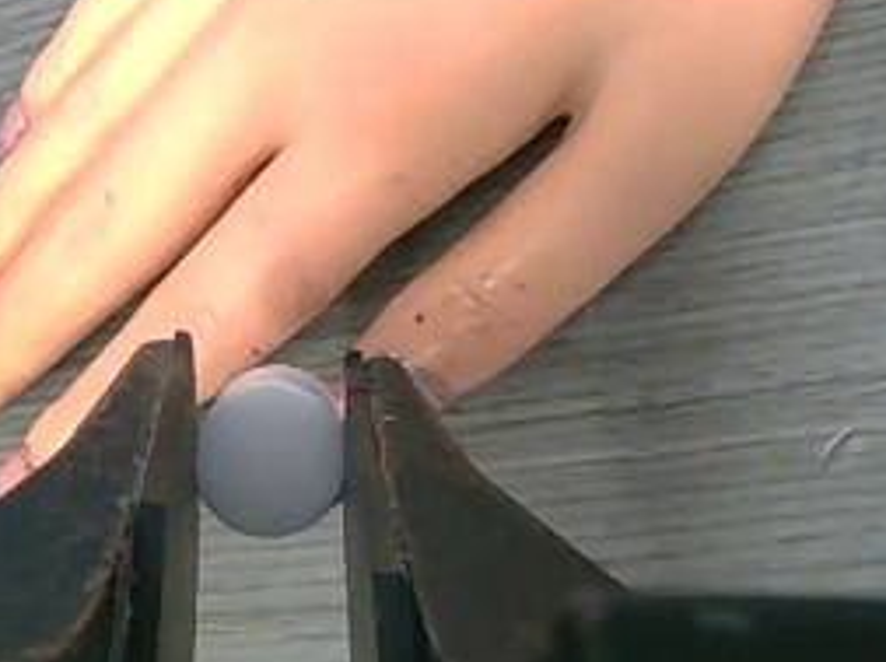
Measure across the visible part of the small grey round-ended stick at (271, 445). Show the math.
Real size ≈ 1.6 cm
Edge pixels: (271, 366), (271, 534)
Size in the image = 534 − 366 = 168 px
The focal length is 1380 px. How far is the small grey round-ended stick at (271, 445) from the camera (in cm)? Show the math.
Distance = focal length × real size ÷ size in the image = 1380 × 1.6 ÷ 168 = 13.1 cm
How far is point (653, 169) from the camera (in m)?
0.166
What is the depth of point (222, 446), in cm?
12.7
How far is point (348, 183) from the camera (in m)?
0.173
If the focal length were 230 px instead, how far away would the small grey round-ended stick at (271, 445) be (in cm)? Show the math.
Distance = focal length × real size ÷ size in the image = 230 × 1.6 ÷ 168 = 2.2 cm
